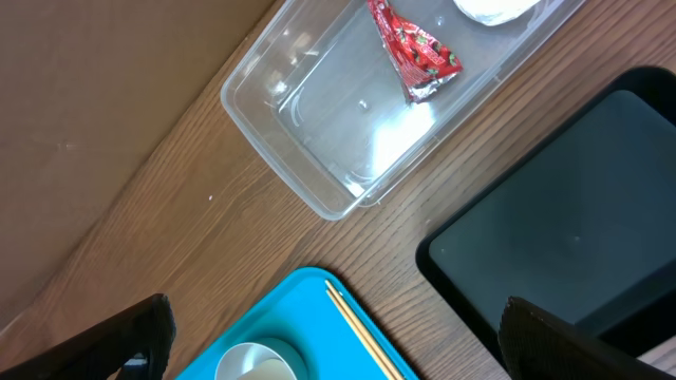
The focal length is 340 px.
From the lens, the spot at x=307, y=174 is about 416 millimetres away.
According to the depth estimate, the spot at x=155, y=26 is 362 millimetres from the camera.
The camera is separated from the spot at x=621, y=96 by 323 millimetres.
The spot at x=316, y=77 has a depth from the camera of 425 millimetres.
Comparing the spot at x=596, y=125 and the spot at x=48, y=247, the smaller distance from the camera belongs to the spot at x=596, y=125.
